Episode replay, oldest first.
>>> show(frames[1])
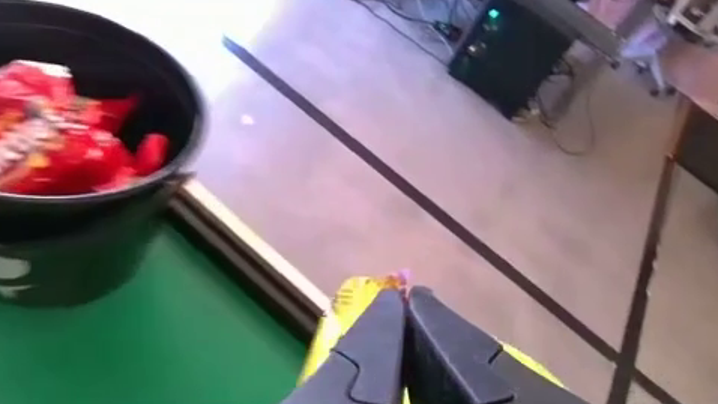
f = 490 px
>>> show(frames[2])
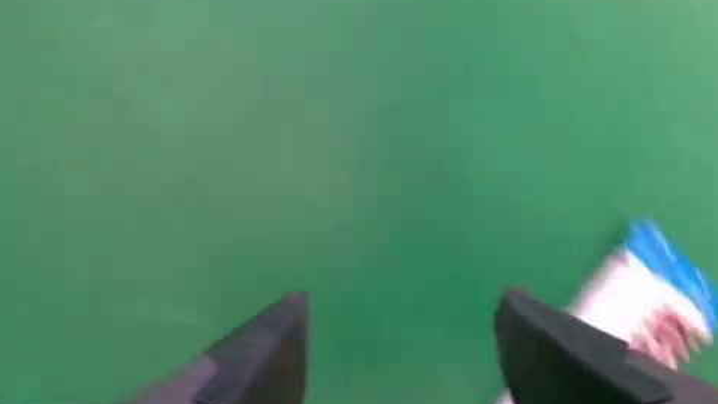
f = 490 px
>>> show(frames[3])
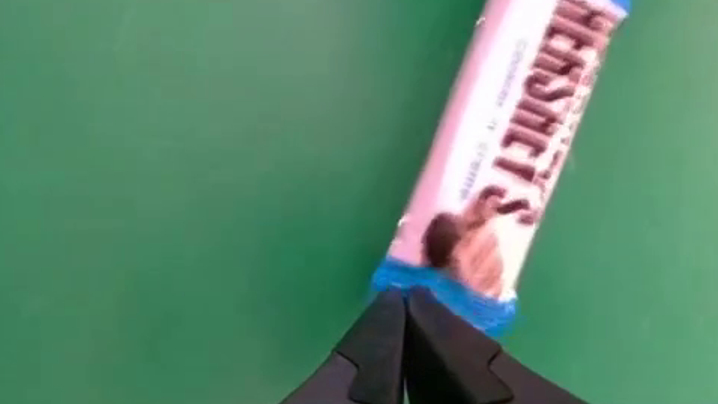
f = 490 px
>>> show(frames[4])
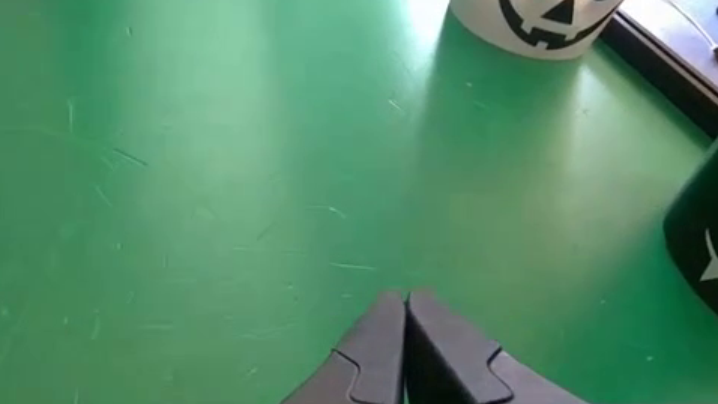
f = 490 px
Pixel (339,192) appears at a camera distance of 0.22 m.
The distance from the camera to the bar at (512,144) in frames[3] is 0.11 m.
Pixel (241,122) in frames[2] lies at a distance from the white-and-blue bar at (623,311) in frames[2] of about 0.12 m.
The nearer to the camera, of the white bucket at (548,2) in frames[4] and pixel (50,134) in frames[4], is pixel (50,134) in frames[4].
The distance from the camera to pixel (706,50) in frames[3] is 0.12 m.
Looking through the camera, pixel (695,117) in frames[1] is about 3.93 m away.
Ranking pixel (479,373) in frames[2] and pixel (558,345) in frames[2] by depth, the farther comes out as pixel (479,373) in frames[2].
